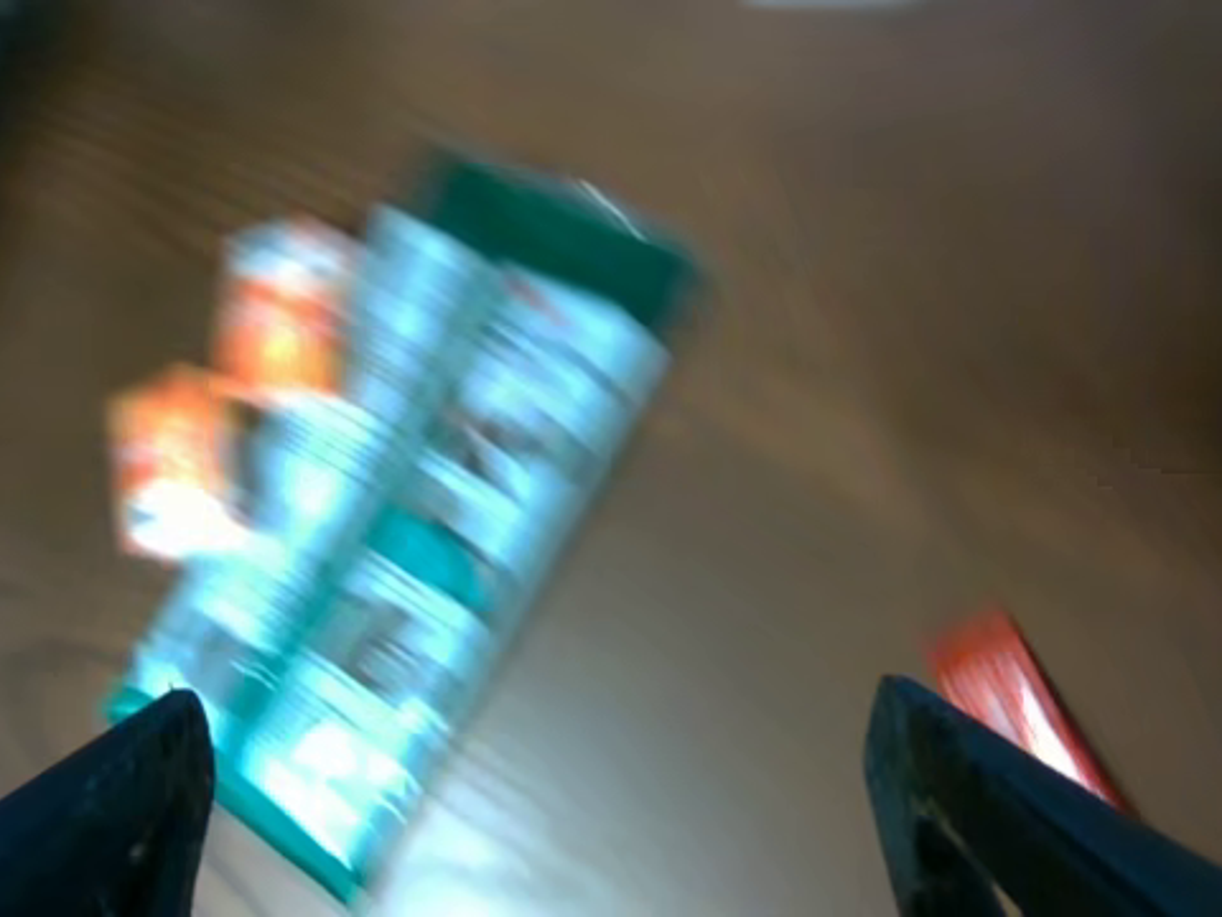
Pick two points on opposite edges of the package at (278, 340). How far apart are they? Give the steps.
True size ~ 8.3 cm
Endpoints: (270, 407), (294, 220)
Apparent size = sqrt((294 - 270)**2 + (407 - 220)**2) = 189 px
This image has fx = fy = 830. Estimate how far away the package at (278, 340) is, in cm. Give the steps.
Depth = focal length * true size / apparent size = 830 * 8.3 / 189 = 36.4 cm
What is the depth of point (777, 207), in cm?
33.7
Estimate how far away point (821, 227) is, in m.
0.33
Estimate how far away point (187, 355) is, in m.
0.40
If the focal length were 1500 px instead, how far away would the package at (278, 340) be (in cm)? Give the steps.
Depth = focal length * true size / apparent size = 1500 * 8.3 / 189 = 65.9 cm
